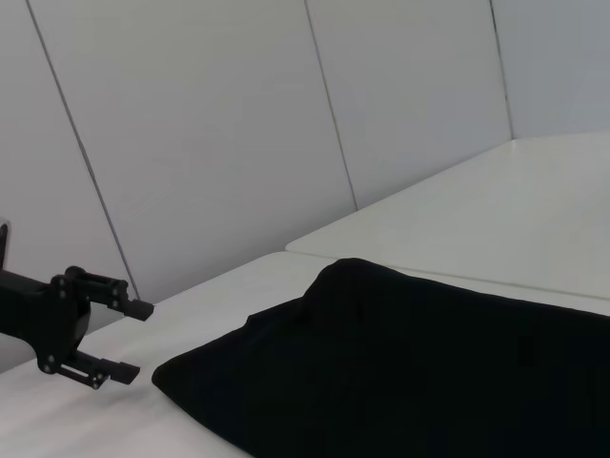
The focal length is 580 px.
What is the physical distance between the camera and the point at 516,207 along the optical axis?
2.465ft

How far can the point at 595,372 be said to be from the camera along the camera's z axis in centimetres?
37.2

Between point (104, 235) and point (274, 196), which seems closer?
point (104, 235)

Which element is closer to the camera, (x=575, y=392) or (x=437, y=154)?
(x=575, y=392)

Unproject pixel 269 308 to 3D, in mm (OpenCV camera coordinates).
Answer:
(-44, 83, 615)

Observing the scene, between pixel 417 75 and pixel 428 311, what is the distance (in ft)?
2.024

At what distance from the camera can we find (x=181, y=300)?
75.9cm

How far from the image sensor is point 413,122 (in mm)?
1032

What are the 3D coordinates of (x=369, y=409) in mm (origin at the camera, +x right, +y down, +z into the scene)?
(40, 122, 397)

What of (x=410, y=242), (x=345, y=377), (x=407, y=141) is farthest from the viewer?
(x=407, y=141)

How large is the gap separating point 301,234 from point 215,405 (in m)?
0.515

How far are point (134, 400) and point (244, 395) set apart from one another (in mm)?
118

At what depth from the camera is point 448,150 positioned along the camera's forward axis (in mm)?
1077

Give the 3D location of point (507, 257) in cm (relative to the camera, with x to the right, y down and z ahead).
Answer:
(20.3, 2.7, 59.7)

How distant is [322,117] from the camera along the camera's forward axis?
94.5 cm

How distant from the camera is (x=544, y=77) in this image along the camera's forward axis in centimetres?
104.5

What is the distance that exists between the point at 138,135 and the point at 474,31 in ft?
2.109

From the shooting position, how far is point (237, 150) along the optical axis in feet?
2.884

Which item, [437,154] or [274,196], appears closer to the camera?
[274,196]

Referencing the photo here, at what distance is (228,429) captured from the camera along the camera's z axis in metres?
0.419

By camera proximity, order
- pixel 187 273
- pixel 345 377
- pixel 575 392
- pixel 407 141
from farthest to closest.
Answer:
pixel 407 141 → pixel 187 273 → pixel 345 377 → pixel 575 392

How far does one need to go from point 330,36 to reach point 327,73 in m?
0.058

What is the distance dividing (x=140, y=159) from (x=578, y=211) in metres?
0.568
